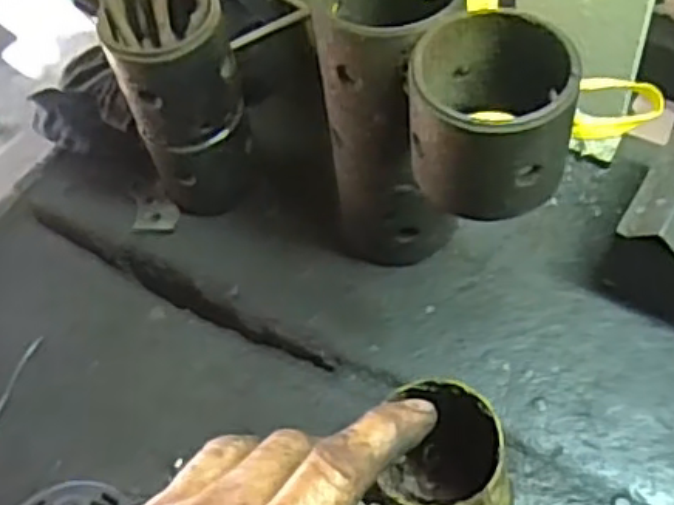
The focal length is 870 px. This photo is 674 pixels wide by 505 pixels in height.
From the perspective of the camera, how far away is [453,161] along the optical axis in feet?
1.524

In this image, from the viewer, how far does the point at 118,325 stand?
0.661 meters

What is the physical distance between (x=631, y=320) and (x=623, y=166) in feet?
0.437

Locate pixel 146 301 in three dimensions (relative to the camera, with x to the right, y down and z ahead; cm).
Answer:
(-14.4, 3.8, 66.8)

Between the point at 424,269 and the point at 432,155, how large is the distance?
0.188 metres

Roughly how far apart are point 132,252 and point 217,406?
0.140 m

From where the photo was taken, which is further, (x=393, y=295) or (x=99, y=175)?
(x=99, y=175)

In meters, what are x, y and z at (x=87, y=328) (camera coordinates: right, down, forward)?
(-0.185, 0.057, 0.660)

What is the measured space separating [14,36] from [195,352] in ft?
6.855

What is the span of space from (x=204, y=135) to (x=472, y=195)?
22.8 cm

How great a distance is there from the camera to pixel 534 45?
1.677 ft

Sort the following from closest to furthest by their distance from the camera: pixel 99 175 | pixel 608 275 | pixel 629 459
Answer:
1. pixel 629 459
2. pixel 608 275
3. pixel 99 175

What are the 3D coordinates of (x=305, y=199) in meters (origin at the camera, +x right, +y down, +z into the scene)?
(-0.024, -0.040, 0.673)

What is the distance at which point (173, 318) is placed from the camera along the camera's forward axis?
2.171 ft

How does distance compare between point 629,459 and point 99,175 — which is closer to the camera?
point 629,459

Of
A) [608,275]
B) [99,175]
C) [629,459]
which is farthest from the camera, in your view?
[99,175]

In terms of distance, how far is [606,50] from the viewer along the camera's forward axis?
79.6 centimetres

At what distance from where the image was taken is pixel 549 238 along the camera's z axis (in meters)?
0.656

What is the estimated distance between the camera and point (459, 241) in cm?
66.0

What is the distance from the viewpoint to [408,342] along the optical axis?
2.062 ft

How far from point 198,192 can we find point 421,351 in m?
0.210

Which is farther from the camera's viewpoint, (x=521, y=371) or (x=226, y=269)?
(x=226, y=269)

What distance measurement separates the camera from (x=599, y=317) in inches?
24.29
